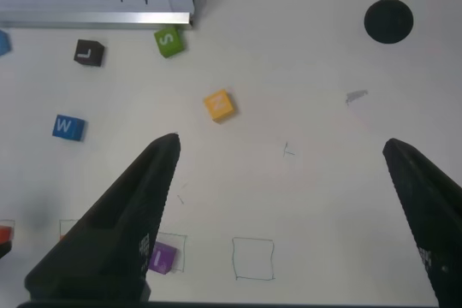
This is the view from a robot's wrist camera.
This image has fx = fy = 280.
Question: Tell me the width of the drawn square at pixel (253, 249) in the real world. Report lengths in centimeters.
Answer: 5 centimeters.

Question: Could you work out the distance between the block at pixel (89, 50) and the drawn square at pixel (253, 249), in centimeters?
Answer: 33 centimeters.

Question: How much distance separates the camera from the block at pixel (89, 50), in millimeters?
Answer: 364 millimeters.

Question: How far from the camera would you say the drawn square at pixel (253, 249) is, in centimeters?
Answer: 33 centimeters.

